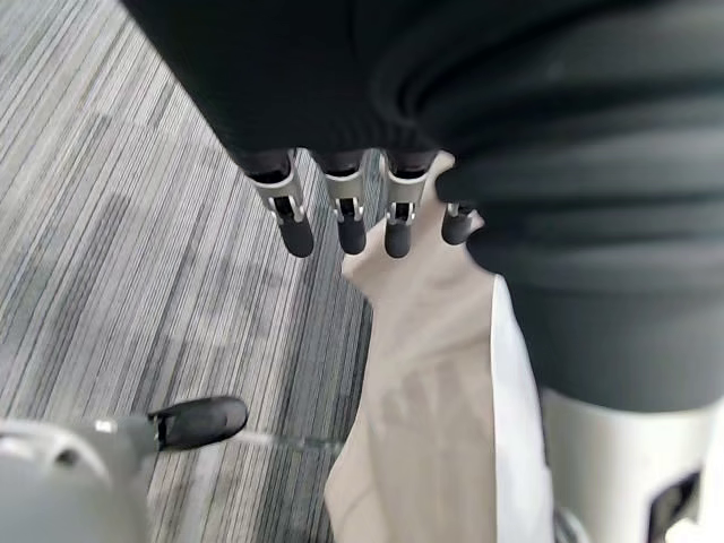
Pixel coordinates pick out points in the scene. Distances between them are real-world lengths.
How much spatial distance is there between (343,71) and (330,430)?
608mm

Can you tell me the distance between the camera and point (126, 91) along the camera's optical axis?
2.086 feet

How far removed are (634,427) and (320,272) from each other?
2.064ft

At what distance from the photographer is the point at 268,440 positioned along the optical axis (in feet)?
1.820

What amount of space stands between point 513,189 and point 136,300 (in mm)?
638

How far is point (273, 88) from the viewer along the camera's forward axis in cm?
6.8

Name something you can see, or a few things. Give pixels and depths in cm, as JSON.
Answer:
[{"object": "carpet", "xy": [135, 227], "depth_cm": 58.0}]

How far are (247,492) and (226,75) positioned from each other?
0.609 metres

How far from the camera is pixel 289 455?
558mm

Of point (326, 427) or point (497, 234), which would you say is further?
point (326, 427)

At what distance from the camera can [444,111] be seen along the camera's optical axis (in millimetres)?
58

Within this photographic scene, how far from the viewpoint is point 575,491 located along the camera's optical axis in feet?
0.230

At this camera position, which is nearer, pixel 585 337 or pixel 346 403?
pixel 585 337

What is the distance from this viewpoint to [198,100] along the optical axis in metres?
0.073

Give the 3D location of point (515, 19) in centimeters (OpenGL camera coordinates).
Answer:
(1.9, 3.4, -4.5)

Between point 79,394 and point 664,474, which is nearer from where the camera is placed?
point 664,474

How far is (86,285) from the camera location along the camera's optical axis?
20.95 inches

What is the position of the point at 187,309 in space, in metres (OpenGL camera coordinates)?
(-0.308, -0.045, -0.571)
